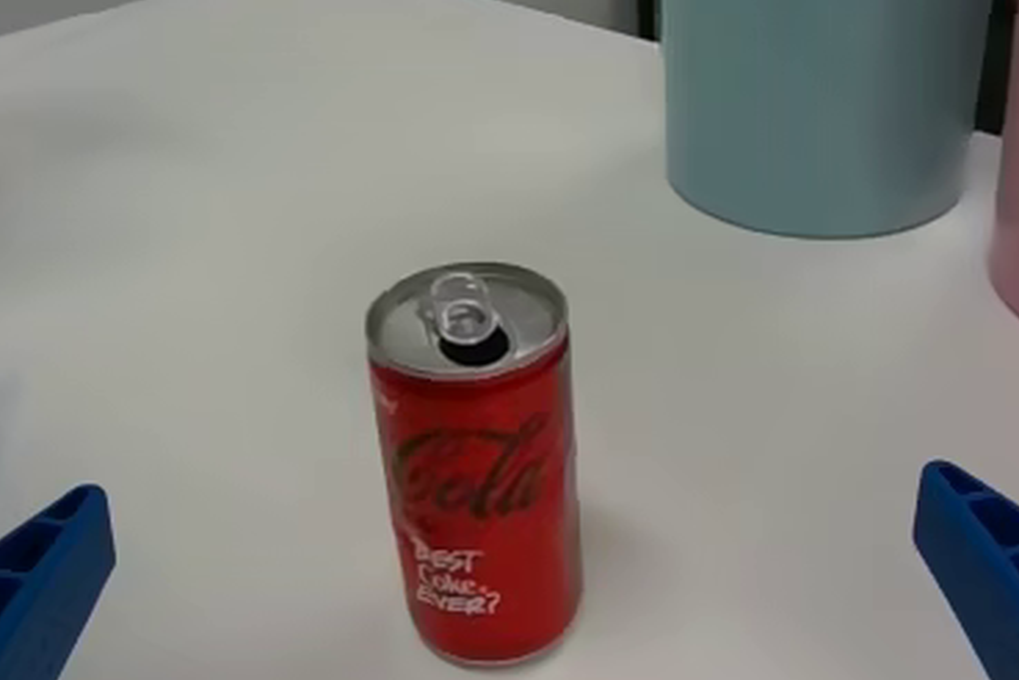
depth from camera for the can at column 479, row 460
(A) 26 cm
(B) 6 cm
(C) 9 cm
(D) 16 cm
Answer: A
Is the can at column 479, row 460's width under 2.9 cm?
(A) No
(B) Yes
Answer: A
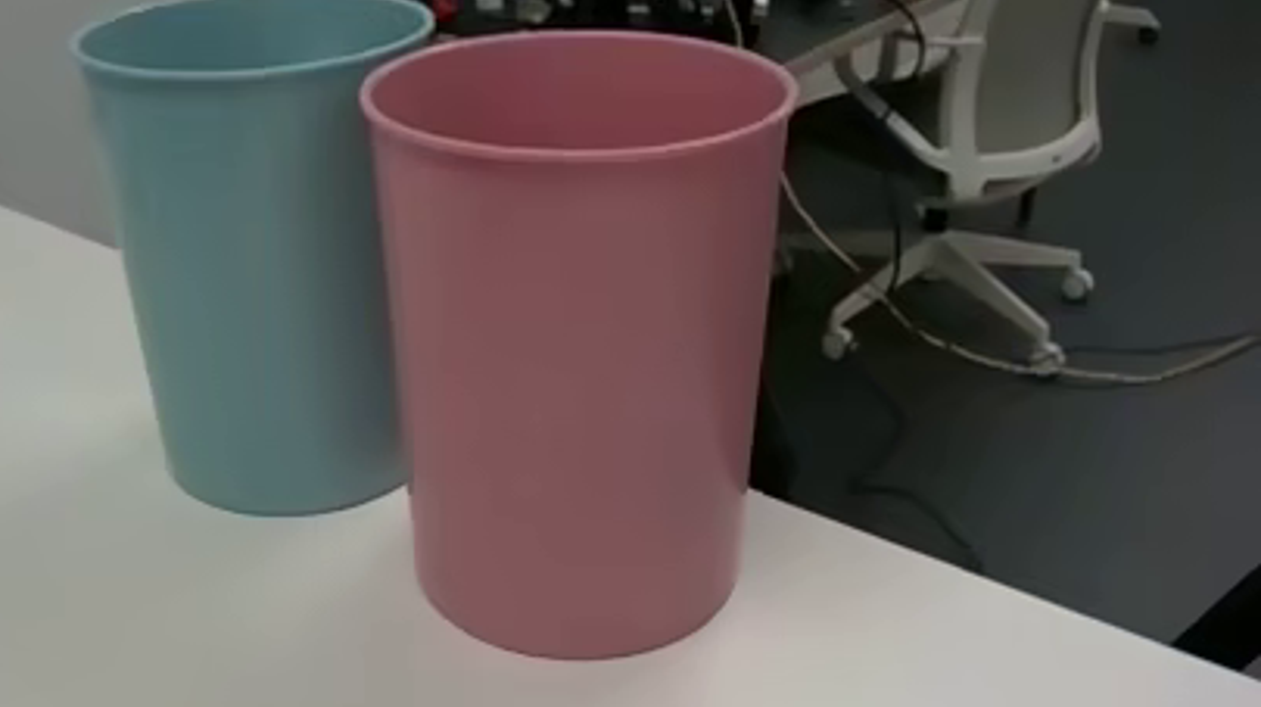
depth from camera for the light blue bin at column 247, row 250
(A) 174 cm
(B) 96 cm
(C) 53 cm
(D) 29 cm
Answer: C
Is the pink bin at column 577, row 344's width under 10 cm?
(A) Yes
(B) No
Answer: B
